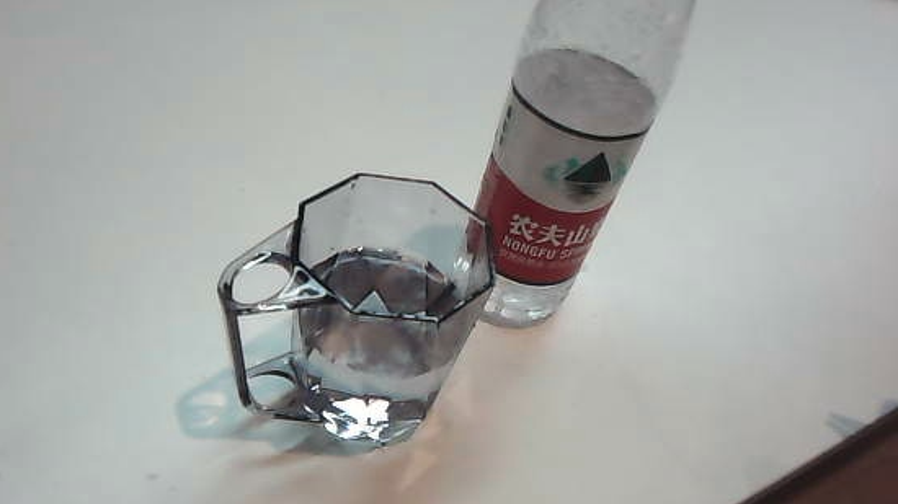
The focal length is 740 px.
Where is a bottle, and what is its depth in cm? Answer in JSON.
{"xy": [606, 31], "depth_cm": 26.9}
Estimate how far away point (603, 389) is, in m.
0.386
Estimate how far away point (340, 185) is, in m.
0.302
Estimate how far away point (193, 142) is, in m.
0.458
